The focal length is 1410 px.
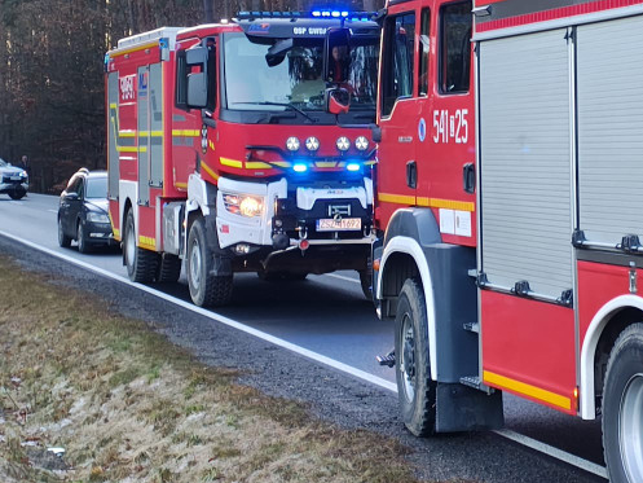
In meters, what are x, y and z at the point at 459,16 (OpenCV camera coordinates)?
(0.90, -1.47, 9.18)

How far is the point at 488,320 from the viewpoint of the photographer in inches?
344

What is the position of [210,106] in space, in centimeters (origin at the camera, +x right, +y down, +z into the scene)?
(-124, -151, 1592)

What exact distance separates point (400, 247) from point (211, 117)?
6520mm

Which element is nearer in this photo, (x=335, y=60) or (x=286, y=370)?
(x=286, y=370)

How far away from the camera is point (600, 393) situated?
24.4 feet

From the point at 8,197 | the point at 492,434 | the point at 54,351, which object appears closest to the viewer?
the point at 492,434

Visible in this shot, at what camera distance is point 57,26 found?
213ft

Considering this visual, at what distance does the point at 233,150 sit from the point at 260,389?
14.9ft

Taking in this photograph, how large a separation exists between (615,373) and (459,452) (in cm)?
242

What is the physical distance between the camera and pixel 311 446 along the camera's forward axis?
951 centimetres

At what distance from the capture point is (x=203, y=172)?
16.7m

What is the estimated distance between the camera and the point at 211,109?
15936 mm

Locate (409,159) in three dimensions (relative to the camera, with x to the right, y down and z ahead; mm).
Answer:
(625, -579, 10020)

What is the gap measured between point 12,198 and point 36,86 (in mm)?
14759

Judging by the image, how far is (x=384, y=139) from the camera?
34.5 feet

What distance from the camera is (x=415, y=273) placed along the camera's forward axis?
9854 millimetres

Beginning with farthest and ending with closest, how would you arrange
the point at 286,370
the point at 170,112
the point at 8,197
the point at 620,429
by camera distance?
the point at 8,197 > the point at 170,112 > the point at 286,370 > the point at 620,429

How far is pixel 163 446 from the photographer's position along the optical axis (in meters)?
10.6

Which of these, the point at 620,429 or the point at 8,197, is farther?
the point at 8,197

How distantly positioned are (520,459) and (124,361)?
5477 millimetres

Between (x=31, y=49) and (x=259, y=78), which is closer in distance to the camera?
(x=259, y=78)

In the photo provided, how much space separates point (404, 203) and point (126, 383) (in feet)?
12.5
